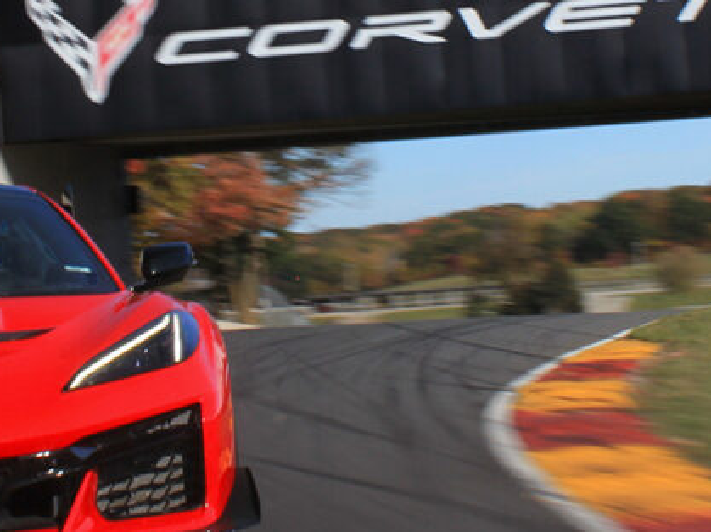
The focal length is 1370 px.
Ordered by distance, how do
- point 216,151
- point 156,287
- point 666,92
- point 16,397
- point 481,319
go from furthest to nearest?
1. point 216,151
2. point 666,92
3. point 481,319
4. point 156,287
5. point 16,397

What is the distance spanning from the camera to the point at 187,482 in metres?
3.89

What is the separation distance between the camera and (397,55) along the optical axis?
22.0m

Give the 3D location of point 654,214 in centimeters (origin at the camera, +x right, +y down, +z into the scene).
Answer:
(1423, -247, 6469)

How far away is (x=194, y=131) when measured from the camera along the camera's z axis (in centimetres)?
2350

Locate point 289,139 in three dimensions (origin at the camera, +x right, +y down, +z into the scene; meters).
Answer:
(-1.30, -2.49, 26.83)

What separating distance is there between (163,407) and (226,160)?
34115 mm

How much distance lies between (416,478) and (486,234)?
43.6 metres

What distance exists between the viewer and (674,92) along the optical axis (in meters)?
21.4

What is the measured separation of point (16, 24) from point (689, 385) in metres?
16.4

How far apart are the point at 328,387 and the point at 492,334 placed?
5141mm

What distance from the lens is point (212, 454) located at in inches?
155

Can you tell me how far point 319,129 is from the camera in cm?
2465

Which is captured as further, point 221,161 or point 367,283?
point 367,283

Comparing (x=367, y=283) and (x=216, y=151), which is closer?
(x=216, y=151)

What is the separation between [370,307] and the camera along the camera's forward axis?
45071 millimetres

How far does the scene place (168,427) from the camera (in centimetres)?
386

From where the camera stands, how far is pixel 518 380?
10.1 metres

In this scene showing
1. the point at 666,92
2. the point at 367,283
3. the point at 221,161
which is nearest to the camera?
the point at 666,92

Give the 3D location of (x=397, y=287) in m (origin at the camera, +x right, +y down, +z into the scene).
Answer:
(1.49, 0.73, 47.86)

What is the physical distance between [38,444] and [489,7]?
1884cm

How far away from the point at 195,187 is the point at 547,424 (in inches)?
1166

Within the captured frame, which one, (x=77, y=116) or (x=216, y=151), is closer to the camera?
(x=77, y=116)
